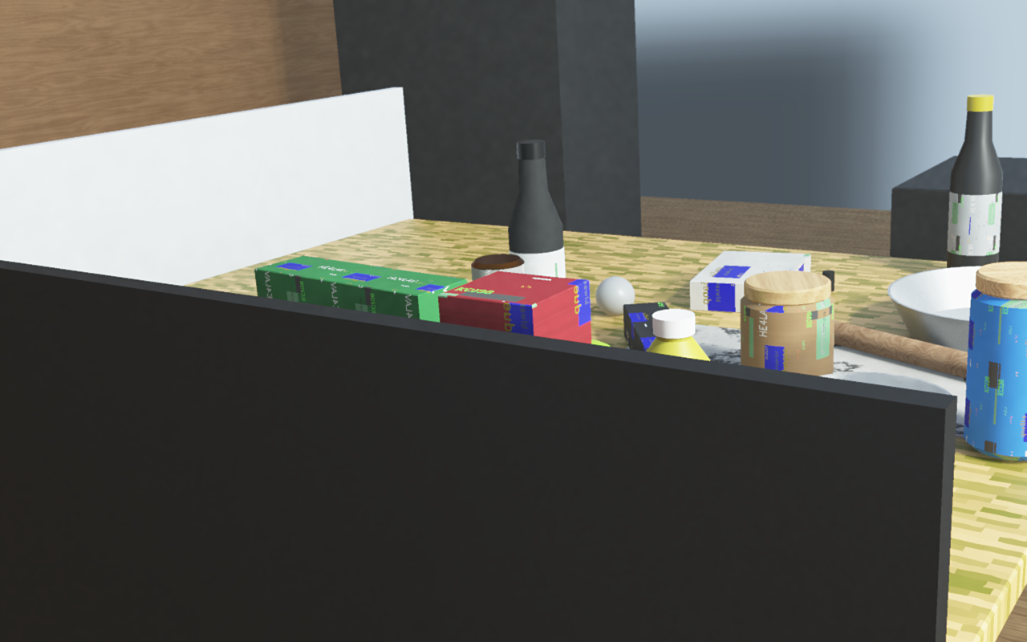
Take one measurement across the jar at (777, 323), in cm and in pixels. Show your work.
Real size ≈ 8.5 cm
Edges: (740, 323), (834, 323)
Size in pixels = 834 - 740 = 94 px
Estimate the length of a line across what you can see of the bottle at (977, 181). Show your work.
Real size ≈ 5.9 cm
Edges: (951, 180), (1002, 182)
Size in pixels = √((1002 - 951)² + (182 - 180)²) = 51 px
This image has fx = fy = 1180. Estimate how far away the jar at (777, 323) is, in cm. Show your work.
Depth = focal length × real size / size in pixels = 1180 × 8.5 / 94 = 106.7 cm
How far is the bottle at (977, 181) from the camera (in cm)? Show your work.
Depth = focal length × real size / size in pixels = 1180 × 5.9 / 51 = 136.5 cm
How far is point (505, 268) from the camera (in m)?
1.14
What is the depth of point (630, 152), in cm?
357.9
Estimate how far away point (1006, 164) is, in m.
3.17
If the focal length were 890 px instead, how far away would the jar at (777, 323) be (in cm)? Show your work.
Depth = focal length × real size / size in pixels = 890 × 8.5 / 94 = 80.5 cm
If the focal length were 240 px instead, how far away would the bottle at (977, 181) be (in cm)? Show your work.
Depth = focal length × real size / size in pixels = 240 × 5.9 / 51 = 27.8 cm
